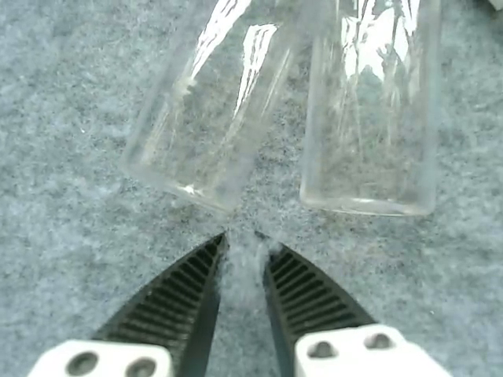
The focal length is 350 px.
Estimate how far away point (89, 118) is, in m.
0.148
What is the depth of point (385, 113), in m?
0.136
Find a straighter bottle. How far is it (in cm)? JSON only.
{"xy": [374, 118], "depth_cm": 13.6}
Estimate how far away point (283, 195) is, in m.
0.137
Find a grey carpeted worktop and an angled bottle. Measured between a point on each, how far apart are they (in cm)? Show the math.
Grey carpeted worktop: at (70, 196), depth ≈ 14.5 cm
Angled bottle: at (196, 118), depth ≈ 14.3 cm
Difference in the image plane ≈ 6.0 cm
Depth difference = 14.5 − 14.3 = 0.2 cm
Distance = √(difference in the image plane² + depth difference²) = √(6.0² + 0.2²) = 6.0 cm
